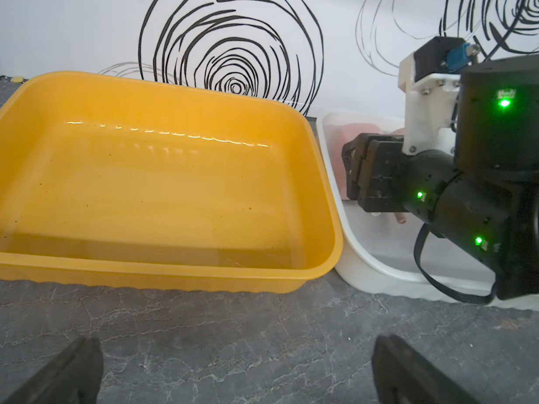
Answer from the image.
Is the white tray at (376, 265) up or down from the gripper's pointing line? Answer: down
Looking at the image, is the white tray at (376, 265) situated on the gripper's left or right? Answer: right
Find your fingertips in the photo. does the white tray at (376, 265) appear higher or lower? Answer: higher
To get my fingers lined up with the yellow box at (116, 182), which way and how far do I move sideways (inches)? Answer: 5.7 to the left
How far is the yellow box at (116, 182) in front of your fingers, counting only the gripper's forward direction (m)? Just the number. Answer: 0.257
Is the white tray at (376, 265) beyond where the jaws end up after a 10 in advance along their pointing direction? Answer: nope
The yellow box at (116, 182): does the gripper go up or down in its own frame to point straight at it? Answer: down
